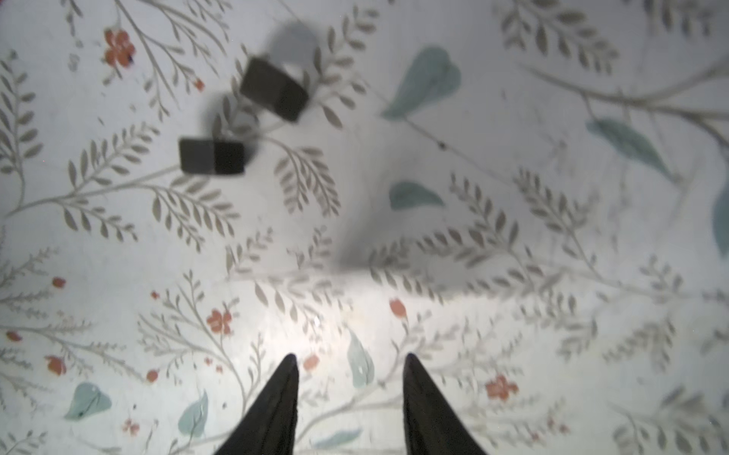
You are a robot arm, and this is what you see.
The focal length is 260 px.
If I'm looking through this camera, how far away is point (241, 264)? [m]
0.116 m from the camera.
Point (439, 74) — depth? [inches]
About 3.7 in.
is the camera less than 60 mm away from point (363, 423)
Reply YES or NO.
NO.
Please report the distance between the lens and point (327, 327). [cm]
12.1 cm from the camera.
